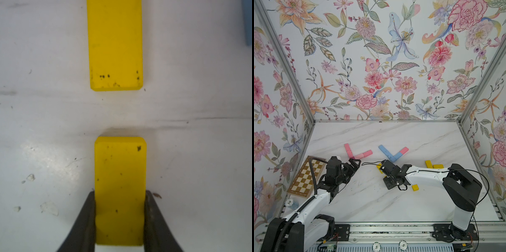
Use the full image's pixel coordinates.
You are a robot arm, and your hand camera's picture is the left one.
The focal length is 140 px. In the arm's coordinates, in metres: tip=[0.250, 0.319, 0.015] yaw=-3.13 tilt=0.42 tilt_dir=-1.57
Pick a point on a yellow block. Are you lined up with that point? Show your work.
Yellow block: at (120, 166)
Spot straight below the gripper: (119, 201)
Offset right in the image ≈ 0.000 m
Offset up in the image ≈ 0.028 m
Image right, in the arm's axes = (cos(yaw), sin(yaw)) = (cos(-3.13), sin(-3.13)) = (-1.000, -0.012)
Image up, in the arm's axes = (-sin(yaw), cos(yaw)) = (0.012, -1.000)
Move = offset right × image right + offset up × image up = 0.000 × (-1.000, -0.012) + 0.028 × (0.012, -1.000) = (0.000, -0.028) m
New position = tip + move = (0.250, 0.319) + (0.000, -0.028) = (0.250, 0.291) m
Length of the move = √(0.000² + (-0.028)²) = 0.028 m
Lined up (within 0.02 m)? 0.028 ≥ 0.02, so no
